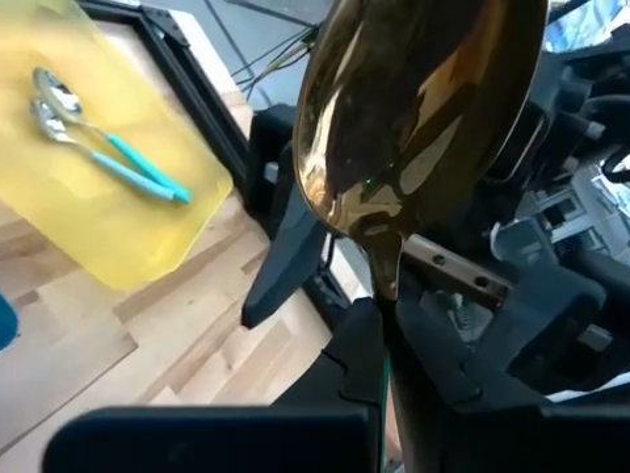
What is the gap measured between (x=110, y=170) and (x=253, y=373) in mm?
271

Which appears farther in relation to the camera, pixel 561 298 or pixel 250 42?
pixel 250 42

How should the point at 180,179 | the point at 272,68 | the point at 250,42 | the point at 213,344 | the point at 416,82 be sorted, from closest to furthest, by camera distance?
the point at 416,82 → the point at 213,344 → the point at 180,179 → the point at 272,68 → the point at 250,42

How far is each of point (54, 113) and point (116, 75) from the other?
0.325ft

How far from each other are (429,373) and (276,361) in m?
0.491

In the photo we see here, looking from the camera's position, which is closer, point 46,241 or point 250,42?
point 46,241

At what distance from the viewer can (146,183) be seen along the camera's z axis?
47.7 cm

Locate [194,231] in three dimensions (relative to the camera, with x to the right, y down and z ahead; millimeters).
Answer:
(-123, -5, 450)

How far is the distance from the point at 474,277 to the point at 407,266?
0.100 feet

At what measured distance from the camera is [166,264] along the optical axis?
41.7cm

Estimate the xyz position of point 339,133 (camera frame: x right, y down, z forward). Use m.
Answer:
(0.006, -0.025, 0.104)

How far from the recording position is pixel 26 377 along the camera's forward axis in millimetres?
319

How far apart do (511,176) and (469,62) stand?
0.300 feet

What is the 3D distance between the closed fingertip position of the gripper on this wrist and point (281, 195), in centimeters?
9.2

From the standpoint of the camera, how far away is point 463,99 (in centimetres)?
10.1

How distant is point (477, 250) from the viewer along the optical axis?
18.8cm

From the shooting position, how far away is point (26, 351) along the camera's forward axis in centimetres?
32.6

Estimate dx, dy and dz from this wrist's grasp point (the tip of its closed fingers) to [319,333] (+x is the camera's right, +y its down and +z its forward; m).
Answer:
(-0.010, 0.124, 0.527)

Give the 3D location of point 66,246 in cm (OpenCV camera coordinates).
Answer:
(-21.4, 0.9, 38.1)

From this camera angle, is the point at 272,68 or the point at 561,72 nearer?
the point at 561,72

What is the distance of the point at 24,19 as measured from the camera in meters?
0.430

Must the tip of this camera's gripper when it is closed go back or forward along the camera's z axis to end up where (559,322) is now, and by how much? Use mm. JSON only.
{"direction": "forward", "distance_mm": 38}

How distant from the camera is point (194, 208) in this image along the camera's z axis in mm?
514

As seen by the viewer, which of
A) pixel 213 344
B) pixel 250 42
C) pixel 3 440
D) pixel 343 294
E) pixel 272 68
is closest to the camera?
pixel 3 440

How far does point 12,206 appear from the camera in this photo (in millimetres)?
365

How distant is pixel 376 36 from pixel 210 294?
440 mm

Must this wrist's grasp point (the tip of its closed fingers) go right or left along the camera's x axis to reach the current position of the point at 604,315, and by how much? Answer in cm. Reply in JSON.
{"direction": "right", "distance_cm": 9.2}
